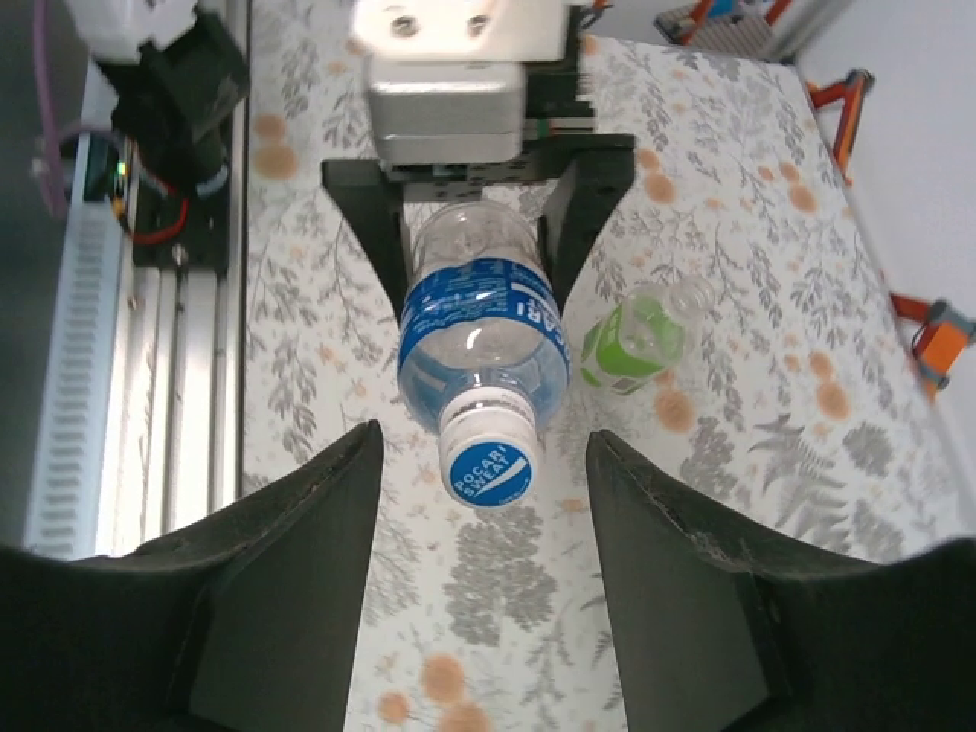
> Seen from the camera, does reaching the white cap at (x=490, y=441) from its right put the hand between the green bottle at (x=651, y=328) and the white cap at (x=490, y=441)? Return JSON.
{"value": "yes"}
> Suppose another picture is butted against this photo's right edge. Is the green bottle at (x=651, y=328) nearer that shared border than the opposite edge? Return JSON.
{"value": "yes"}
> Is `depth(the white cap at (x=490, y=441)) - depth(the green bottle at (x=651, y=328))` positive or negative? Return JSON.
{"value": "negative"}
> Suppose a cable pulls the green bottle at (x=651, y=328) and the white cap at (x=490, y=441) toward the lens at the same speed. Does the white cap at (x=490, y=441) arrive first? Return JSON.
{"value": "yes"}
